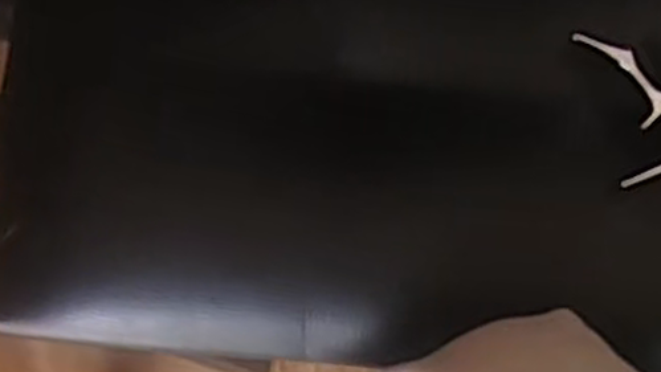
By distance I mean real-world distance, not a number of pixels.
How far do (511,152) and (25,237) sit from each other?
195 millimetres

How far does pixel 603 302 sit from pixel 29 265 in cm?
23.2

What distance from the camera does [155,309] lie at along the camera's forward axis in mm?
389

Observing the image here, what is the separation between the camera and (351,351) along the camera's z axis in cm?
39.1

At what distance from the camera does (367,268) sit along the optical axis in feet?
1.289

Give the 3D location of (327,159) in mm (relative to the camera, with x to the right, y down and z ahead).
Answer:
(-1, -10, 393)

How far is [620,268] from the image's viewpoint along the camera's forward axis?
0.402 metres

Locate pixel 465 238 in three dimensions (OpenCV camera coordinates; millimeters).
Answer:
(56, 22, 399)

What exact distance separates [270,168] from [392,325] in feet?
0.260

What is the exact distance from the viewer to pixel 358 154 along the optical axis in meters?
0.395

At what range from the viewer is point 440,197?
0.399m

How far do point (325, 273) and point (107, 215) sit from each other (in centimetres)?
8.7

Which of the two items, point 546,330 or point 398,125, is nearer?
point 546,330

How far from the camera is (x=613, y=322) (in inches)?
15.87

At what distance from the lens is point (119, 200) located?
38.7 cm

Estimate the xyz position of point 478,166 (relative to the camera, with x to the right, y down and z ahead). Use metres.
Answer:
(0.061, -0.008, 0.400)

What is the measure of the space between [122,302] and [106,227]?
0.030m

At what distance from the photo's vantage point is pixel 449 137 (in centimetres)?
39.9

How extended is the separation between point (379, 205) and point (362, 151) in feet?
0.075
